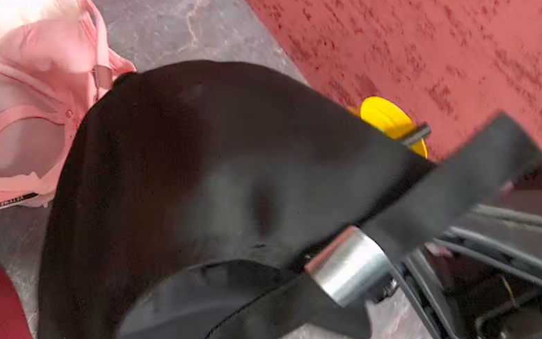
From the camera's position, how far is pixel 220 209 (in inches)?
5.81

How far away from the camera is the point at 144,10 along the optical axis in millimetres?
596

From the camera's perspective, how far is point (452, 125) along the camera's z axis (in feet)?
2.316

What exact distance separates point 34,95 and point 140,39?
0.185 m

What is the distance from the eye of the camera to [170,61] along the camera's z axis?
22.83 inches

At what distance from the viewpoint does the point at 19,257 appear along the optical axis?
0.360 m

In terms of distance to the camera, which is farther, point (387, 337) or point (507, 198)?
point (387, 337)

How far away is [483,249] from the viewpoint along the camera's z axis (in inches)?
6.96

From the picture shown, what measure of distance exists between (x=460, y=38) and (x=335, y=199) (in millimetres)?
574

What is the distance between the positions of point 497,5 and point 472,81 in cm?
8.8

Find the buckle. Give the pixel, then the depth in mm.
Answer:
(340, 266), 153 mm

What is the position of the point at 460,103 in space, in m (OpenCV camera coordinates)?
(0.238, -0.081, 0.691)

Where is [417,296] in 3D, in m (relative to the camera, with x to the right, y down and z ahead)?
(0.055, 0.047, 0.202)

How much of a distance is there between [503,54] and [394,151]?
548 millimetres

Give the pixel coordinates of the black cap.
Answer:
(195,168)

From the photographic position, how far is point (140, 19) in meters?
0.584

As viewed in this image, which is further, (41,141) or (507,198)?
(41,141)

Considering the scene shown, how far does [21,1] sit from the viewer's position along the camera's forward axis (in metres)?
0.410
